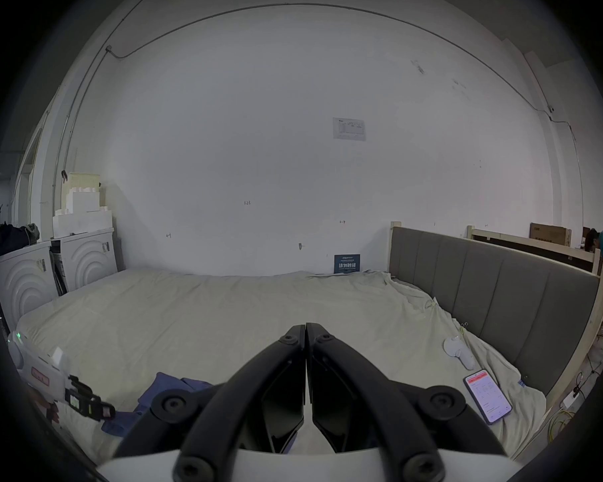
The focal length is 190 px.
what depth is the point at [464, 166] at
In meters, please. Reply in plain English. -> Seen from the camera, the point at [464, 166] lies at a depth of 1.115 meters.
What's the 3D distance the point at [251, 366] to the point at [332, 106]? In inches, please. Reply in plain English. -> The distance separating the point at [251, 366] and the point at [332, 106] is roughly 55.6 inches.
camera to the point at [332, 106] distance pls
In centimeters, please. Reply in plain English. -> The distance from the camera to the point at [332, 106] is 107.0 centimeters.
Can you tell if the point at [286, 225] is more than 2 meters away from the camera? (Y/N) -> N
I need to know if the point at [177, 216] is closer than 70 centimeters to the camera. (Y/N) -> N
